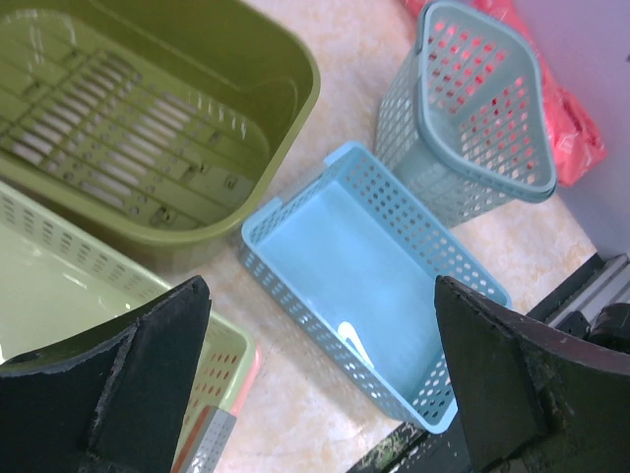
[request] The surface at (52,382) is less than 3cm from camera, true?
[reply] no
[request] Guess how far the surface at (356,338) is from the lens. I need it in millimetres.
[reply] 480mm
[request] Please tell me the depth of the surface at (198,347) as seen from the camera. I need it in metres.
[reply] 0.136m
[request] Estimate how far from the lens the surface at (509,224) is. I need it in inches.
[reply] 25.9in
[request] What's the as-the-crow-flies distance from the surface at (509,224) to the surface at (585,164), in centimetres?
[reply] 18.7cm
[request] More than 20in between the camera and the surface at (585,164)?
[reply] yes
